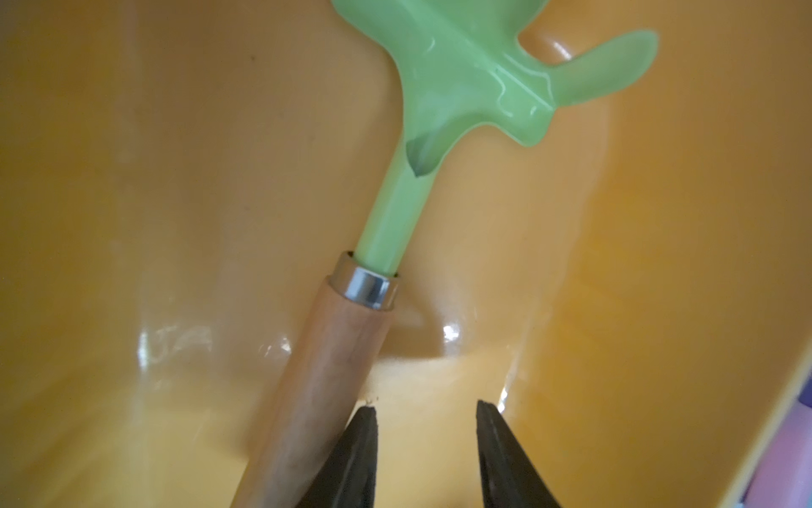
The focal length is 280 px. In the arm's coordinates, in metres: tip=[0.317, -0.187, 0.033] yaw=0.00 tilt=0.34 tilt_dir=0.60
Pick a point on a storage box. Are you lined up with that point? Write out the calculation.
Storage box: pixel (133, 185)
Spot straight below the gripper: (411, 394)
Error right in the image ≈ -0.067 m
Error up in the image ≈ 0.071 m
Image right, in the arm's axes = (cos(yaw), sin(yaw)) = (cos(0.00), sin(0.00)) = (1.000, 0.000)
Image up, in the arm's axes = (-sin(yaw), cos(yaw)) = (0.000, 1.000)
Move = error right × image right + error up × image up = -0.067 × (1.000, 0.000) + 0.071 × (0.000, 1.000) = (-0.067, 0.071) m
Target = tip + move = (0.317, -0.187) + (-0.067, 0.071) = (0.250, -0.116) m
Length of the move = √((-0.067)² + 0.071²) = 0.098 m
Lined up (within 0.02 m)? 0.098 ≥ 0.02, so no
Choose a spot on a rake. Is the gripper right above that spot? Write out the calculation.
Rake: pixel (334, 352)
Spot straight below the gripper: (411, 394)
Error right in the image ≈ -0.025 m
Error up in the image ≈ 0.033 m
Image right, in the arm's axes = (cos(yaw), sin(yaw)) = (cos(0.00), sin(0.00)) = (1.000, 0.000)
Image up, in the arm's axes = (-sin(yaw), cos(yaw)) = (0.000, 1.000)
Move = error right × image right + error up × image up = -0.025 × (1.000, 0.000) + 0.033 × (0.000, 1.000) = (-0.025, 0.033) m
Target = tip + move = (0.317, -0.187) + (-0.025, 0.033) = (0.292, -0.154) m
Length of the move = √((-0.025)² + 0.033²) = 0.041 m
Lined up (within 0.02 m)? 0.041 ≥ 0.02, so no
